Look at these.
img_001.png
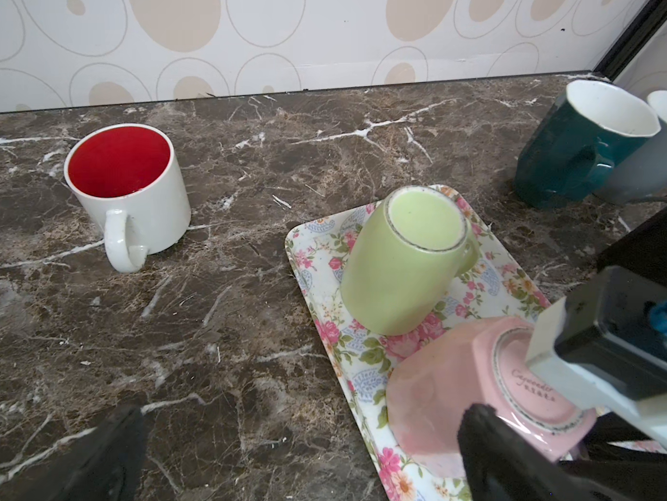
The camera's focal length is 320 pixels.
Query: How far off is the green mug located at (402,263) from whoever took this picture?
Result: ~0.221 meters
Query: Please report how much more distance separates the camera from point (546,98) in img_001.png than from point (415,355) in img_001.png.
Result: ~0.320 meters
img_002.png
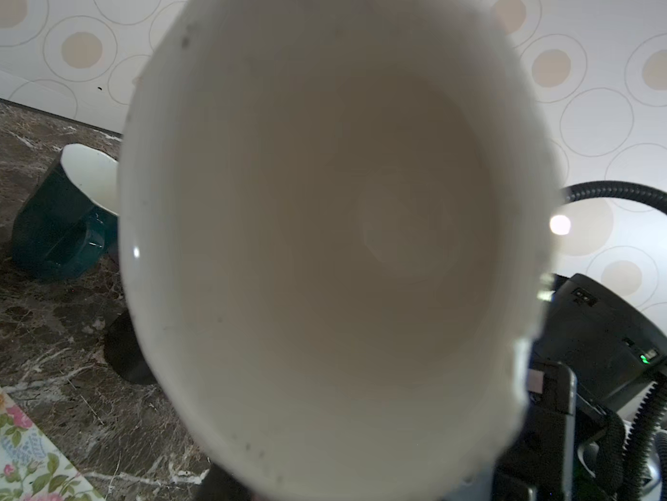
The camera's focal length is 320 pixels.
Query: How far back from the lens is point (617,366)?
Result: ~0.197 meters
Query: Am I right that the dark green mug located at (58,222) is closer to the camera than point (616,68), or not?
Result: Yes
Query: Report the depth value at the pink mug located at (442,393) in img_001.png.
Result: ~0.194 meters
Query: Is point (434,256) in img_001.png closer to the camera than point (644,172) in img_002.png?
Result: Yes
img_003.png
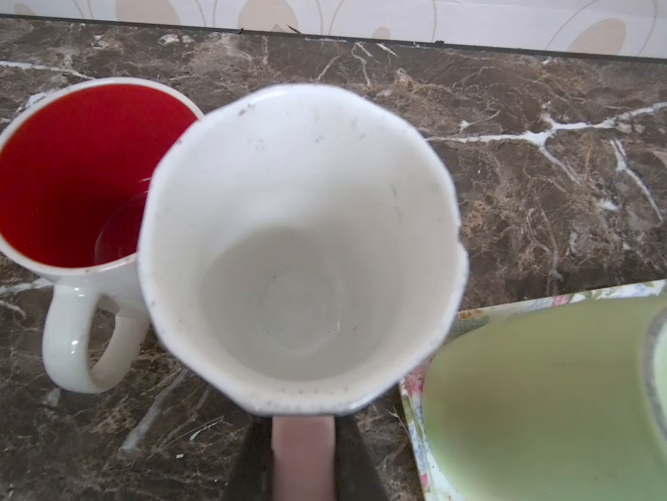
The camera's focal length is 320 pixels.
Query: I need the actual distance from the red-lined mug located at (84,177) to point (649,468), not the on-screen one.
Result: ~0.219 meters
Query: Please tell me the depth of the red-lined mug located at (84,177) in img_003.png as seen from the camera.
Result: ~0.145 meters
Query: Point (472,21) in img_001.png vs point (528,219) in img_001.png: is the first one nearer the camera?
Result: No
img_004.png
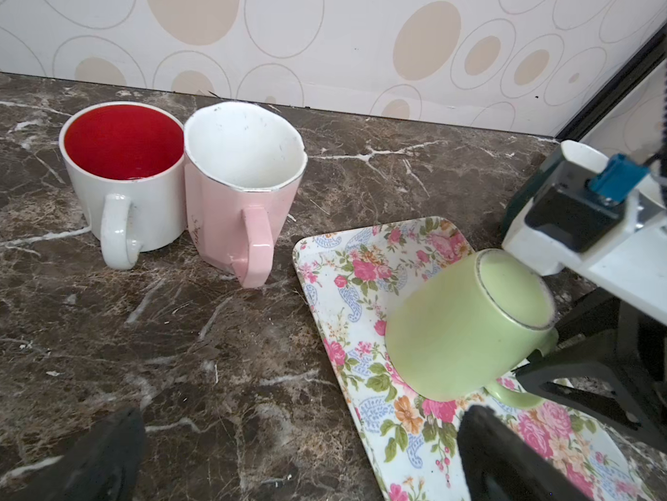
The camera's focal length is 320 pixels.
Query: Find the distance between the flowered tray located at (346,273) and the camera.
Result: ~0.318 meters
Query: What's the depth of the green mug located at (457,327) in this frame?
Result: ~0.227 meters
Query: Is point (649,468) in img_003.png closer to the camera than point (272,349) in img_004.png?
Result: Yes
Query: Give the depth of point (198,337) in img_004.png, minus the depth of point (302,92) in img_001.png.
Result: -0.239 meters
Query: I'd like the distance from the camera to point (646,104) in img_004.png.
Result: ~0.647 meters
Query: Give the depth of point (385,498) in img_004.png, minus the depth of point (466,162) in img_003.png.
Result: -0.038 meters
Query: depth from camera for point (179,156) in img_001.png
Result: ~0.367 meters
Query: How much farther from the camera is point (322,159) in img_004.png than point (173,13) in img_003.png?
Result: 0.129 meters
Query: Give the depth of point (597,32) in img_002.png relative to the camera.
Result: ~0.566 meters
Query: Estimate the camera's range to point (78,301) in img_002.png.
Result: ~0.311 meters
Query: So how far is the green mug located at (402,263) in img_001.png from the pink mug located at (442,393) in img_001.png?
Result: ~0.075 meters
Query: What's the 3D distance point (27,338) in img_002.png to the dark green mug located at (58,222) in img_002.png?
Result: ~0.095 meters
